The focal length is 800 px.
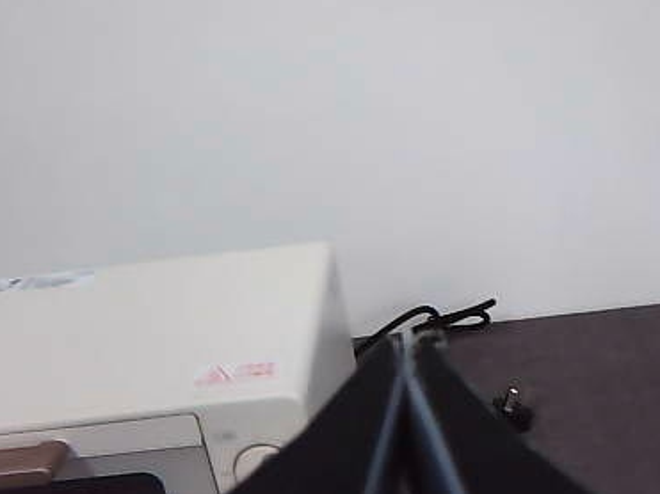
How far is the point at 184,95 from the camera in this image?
80.3 cm

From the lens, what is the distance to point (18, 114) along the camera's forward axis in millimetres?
826

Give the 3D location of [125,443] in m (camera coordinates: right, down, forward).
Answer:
(-0.120, 0.116, 0.499)

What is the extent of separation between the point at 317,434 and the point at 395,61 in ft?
2.33

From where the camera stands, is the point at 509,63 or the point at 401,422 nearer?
the point at 401,422

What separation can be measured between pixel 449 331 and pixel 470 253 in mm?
91

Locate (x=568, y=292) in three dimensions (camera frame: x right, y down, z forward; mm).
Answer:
(262, 51, 866)

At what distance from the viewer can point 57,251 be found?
2.899 ft

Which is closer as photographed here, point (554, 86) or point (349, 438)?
point (349, 438)

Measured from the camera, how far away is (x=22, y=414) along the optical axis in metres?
0.51

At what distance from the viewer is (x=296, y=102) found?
797mm

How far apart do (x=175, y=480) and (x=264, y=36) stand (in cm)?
43.6

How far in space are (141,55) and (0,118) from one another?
0.16 meters

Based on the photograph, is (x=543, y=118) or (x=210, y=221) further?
(x=210, y=221)

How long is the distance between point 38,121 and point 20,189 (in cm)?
7.7

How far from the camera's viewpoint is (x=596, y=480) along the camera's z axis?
647 millimetres

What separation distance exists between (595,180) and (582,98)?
0.09 m

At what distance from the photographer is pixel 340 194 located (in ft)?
2.74

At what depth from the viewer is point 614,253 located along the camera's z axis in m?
0.84

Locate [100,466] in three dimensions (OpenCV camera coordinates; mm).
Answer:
(-137, 132, 509)

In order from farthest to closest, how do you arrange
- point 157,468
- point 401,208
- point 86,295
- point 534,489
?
point 401,208
point 86,295
point 157,468
point 534,489

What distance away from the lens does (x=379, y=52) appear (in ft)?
2.53

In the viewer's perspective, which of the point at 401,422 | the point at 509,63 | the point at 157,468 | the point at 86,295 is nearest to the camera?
the point at 401,422
